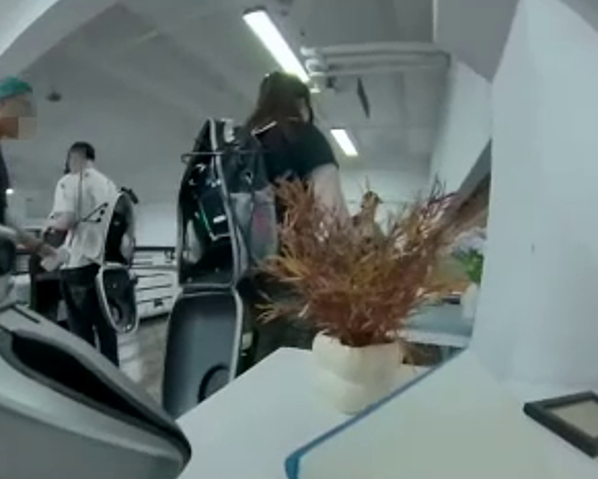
How far is the surface at (344, 107) from me, looking through this camera? No need to be exact.
Answer:
around 161 inches
quick check: the surface at (309, 303) or the surface at (194, 62) closer to cam?
Answer:
the surface at (309, 303)
Verify: the surface at (547, 165) has smaller depth from the camera than the surface at (276, 116).
Answer:
yes
For this image, determine the depth of the surface at (348, 233). No need to be exact.
Answer:
around 12 inches
How far away from the viewer does the surface at (130, 85) sit? No need to be exact.
Answer:
around 143 inches
how far the surface at (344, 107) from the surface at (547, 165)
No need to be exact.
Answer:
around 158 inches
